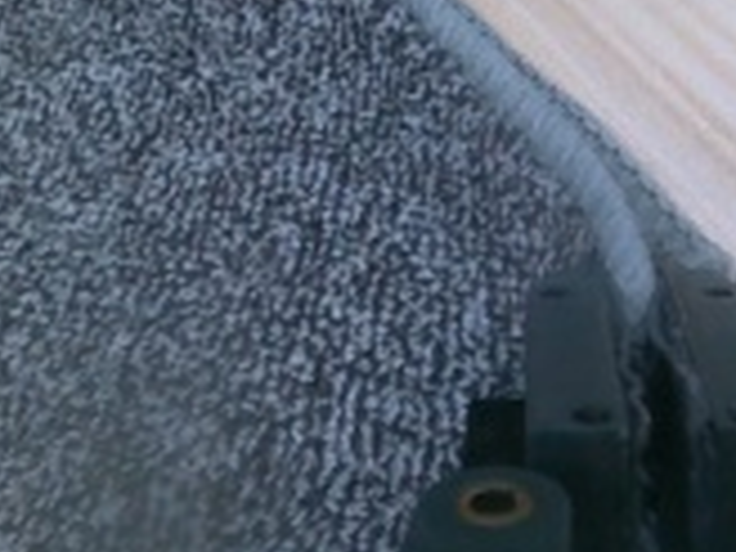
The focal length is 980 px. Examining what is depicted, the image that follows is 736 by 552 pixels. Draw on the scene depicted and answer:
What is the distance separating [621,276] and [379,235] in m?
0.028

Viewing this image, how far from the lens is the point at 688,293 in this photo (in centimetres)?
8.6

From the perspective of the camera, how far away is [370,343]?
3.95 inches

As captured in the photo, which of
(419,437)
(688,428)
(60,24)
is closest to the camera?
(688,428)

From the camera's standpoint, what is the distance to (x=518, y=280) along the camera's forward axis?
0.101 metres

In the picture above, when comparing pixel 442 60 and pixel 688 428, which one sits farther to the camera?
pixel 442 60

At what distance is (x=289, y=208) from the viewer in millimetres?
115

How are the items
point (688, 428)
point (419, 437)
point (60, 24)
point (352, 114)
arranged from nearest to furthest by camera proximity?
1. point (688, 428)
2. point (419, 437)
3. point (352, 114)
4. point (60, 24)

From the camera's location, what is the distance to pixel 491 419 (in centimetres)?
8.4

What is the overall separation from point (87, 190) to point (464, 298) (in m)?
0.050

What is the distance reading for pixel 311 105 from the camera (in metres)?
0.128

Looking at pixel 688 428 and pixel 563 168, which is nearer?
pixel 688 428

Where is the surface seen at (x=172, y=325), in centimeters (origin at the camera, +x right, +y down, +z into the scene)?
(-2.0, 0.5, 10.6)

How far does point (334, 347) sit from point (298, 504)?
16 mm

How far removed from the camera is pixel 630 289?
0.096m

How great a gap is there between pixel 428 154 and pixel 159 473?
0.047m

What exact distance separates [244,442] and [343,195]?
32 mm

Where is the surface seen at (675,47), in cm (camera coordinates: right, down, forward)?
(4.5, -3.4, 13.8)

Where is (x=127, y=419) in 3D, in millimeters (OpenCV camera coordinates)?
(-23, 14, 101)

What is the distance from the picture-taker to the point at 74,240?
0.118 metres

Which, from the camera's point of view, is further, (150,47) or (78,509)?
(150,47)

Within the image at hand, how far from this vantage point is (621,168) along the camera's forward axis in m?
0.110
